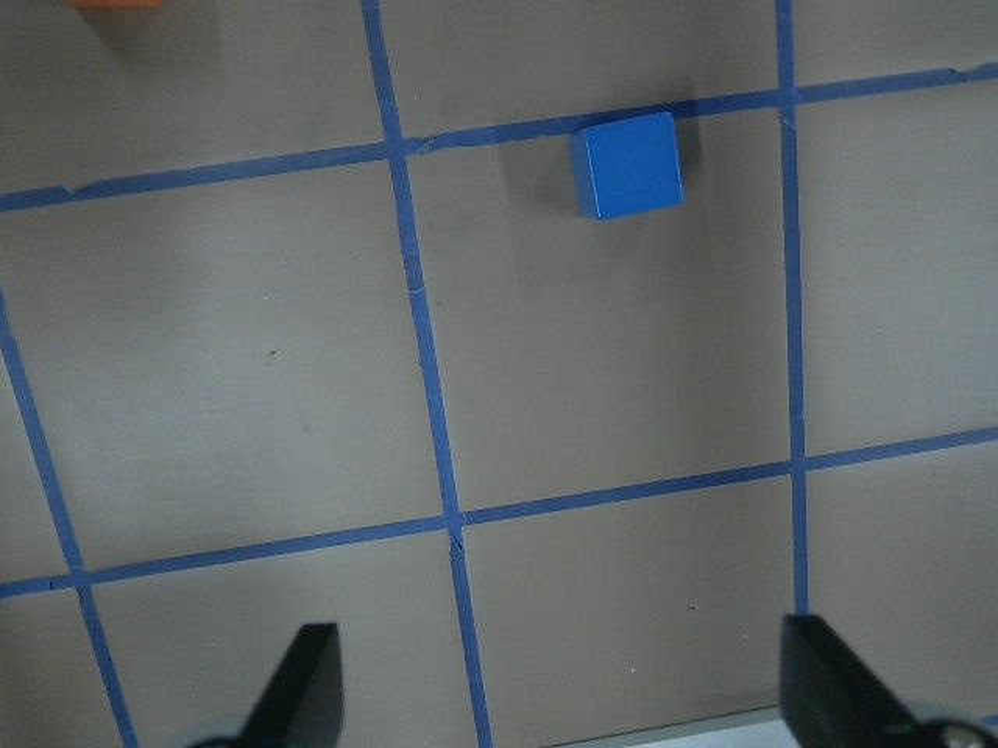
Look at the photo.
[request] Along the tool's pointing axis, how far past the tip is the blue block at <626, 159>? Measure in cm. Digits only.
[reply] 25.2
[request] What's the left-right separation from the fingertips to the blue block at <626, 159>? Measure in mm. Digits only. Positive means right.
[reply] 53
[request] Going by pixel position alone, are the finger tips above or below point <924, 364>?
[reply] below
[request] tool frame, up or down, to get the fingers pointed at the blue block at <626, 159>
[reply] up
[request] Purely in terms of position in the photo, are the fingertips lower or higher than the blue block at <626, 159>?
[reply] lower
